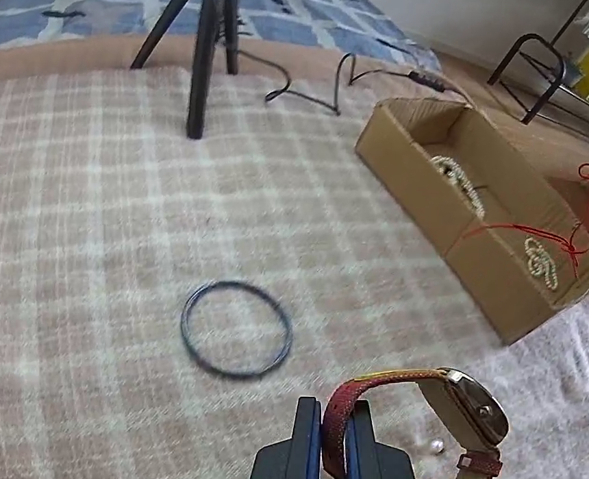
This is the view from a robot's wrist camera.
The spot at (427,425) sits two hundred fifty-seven millimetres from the camera.
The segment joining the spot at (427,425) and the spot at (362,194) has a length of two hundred fifteen millimetres.
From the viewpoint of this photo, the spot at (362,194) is three hundred eighty-nine millimetres away.
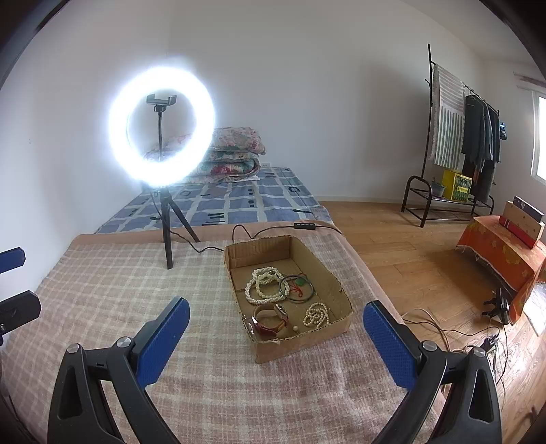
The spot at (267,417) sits two hundred one millimetres from the camera.
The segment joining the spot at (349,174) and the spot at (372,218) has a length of four hundred sixty-seven millimetres.
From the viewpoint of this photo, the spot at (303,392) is two hundred thirty-six millimetres away.
